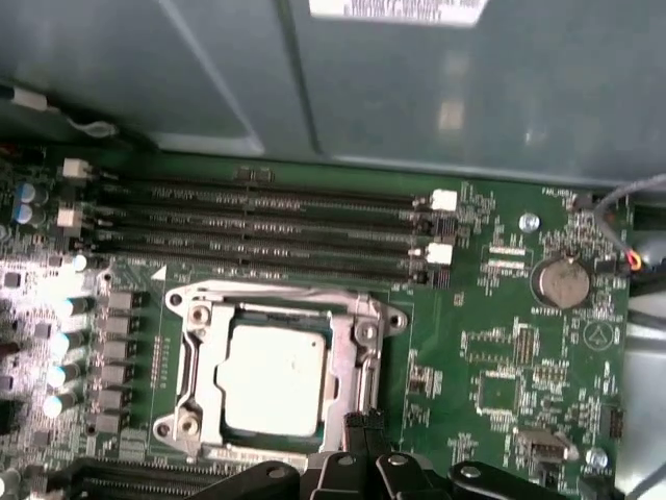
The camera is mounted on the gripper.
Q: check: width of the coin battery at (559, 281) < 1 cm? Return a boolean.
A: False
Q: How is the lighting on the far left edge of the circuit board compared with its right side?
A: Brighter, with strong glare
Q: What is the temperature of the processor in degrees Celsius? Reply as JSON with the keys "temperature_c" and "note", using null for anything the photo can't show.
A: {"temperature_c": null, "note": "The photo can't show the processor's temperature."}
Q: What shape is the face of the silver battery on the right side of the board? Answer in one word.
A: Round
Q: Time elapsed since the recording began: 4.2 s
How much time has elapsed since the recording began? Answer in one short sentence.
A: 4.2 seconds have elapsed since the recording began.
